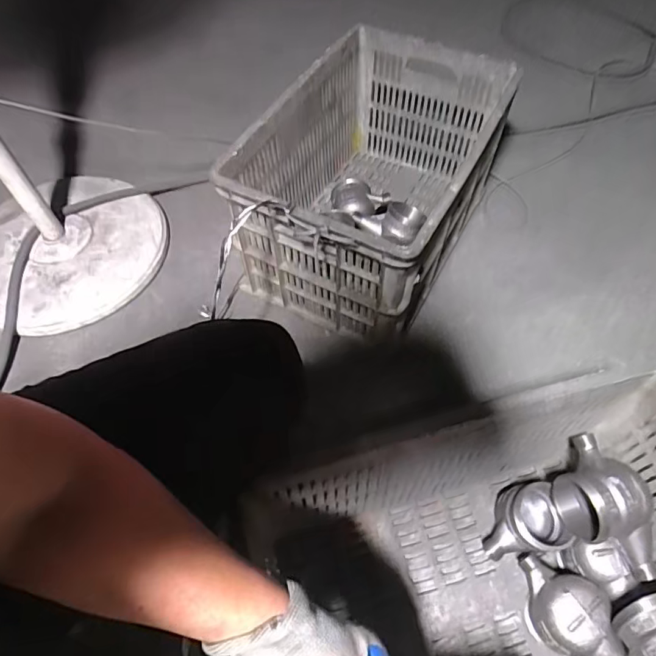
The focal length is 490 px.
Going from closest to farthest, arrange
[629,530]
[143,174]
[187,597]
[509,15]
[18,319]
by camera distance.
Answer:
[187,597]
[629,530]
[18,319]
[143,174]
[509,15]

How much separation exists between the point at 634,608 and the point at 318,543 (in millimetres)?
364

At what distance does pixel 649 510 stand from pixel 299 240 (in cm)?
52.6

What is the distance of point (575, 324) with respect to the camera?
830mm

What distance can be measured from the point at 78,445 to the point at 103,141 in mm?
917

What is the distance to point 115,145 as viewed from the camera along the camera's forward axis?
0.999 metres

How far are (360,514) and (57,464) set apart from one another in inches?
18.92

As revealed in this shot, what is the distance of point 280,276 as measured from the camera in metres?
0.776

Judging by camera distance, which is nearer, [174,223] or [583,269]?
[583,269]

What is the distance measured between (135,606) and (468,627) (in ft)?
1.553

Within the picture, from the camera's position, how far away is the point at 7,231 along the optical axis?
2.899ft

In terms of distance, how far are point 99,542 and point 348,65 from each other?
826 mm

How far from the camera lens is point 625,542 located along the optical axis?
0.542m

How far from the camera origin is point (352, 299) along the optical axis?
0.728m

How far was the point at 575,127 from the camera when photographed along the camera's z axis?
3.431 feet

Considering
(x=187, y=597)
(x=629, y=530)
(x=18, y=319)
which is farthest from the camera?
(x=18, y=319)

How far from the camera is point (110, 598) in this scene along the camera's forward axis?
0.932 feet

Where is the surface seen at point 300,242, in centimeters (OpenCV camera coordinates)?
(-3.8, -11.9, 67.8)

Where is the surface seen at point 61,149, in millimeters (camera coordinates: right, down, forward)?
(-590, -395, 1083)

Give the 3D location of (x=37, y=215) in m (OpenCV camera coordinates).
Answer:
(-0.516, -0.200, 0.867)

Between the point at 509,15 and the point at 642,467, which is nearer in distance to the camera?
the point at 642,467

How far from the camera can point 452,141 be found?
921 mm
